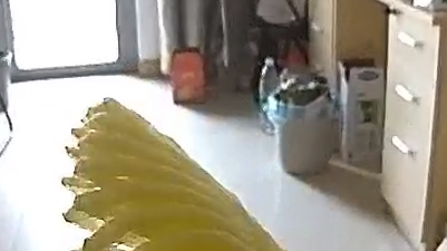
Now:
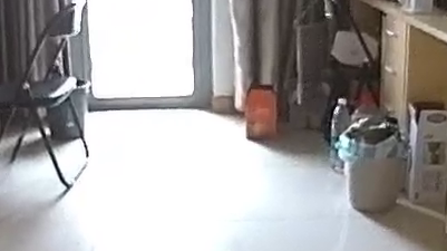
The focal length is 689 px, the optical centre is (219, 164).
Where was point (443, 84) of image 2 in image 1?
[372, 41]
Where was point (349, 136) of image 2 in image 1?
[277, 98]
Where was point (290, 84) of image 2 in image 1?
[216, 45]
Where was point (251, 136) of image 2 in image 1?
[178, 100]
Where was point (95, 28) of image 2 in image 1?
out of view
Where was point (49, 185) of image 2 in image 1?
out of view
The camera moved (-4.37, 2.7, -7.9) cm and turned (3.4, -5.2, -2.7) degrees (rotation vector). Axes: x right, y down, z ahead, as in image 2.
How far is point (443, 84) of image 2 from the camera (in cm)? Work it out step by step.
Match in image 1: (372, 41)
Lens distortion: too large to triangulate
Depth by eye ≈ 257.2 cm
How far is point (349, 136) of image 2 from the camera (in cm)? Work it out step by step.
Match in image 1: (277, 98)
Lens distortion: small
Corrected for the turn = (277, 98) rotated by (-3.4, 5.2, 2.7) degrees = (342, 143)
Shift in x = 342 − 349 = -7 px, too small to triangulate
Depth by eye ≈ 263.8 cm
